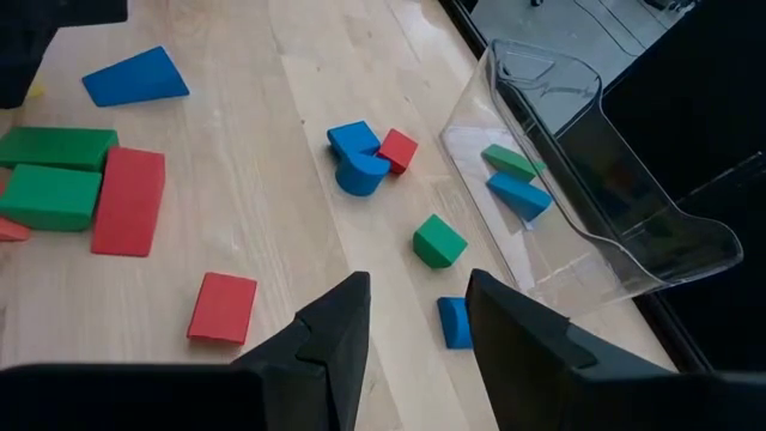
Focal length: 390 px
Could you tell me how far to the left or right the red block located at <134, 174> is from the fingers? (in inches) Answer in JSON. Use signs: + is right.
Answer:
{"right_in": -6.4}
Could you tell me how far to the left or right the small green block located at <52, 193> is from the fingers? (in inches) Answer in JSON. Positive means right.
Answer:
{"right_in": -7.6}
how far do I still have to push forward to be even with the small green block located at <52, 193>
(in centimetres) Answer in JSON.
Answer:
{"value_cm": 10.5}
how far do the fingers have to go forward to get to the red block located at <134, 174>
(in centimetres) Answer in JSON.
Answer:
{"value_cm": 13.1}
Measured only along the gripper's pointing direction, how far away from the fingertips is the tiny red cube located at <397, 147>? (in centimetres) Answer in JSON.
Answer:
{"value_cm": 25.3}
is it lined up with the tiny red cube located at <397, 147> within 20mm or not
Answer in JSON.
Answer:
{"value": true}
